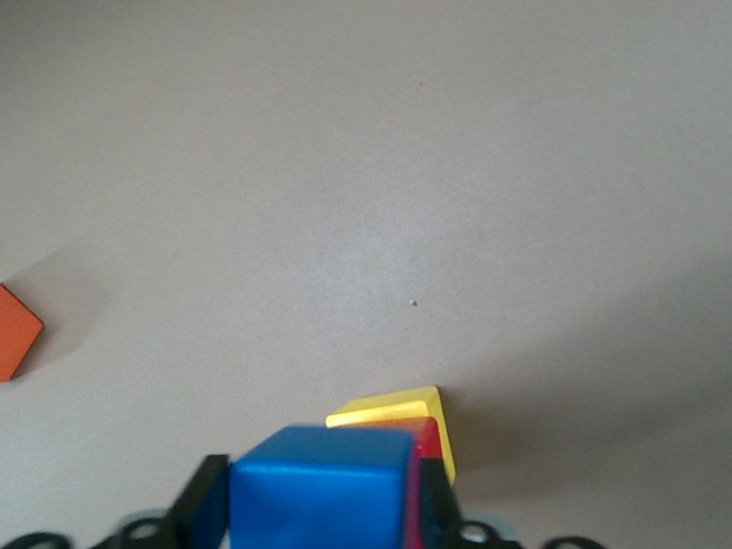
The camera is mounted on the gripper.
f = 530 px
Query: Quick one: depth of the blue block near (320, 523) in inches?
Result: 5.3 inches
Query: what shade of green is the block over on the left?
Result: It's not green, it's orange.
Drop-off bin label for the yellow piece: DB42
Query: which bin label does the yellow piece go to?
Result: DB42
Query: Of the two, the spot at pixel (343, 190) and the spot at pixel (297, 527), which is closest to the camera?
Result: the spot at pixel (297, 527)
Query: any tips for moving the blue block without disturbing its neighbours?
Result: Lift it straight up and slowly, since the red and yellow pieces are right beside it.
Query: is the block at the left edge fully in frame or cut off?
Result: It's cut off by the left edge of the frame.
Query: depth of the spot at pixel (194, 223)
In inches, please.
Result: 12.8 inches
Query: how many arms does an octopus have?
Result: Eight
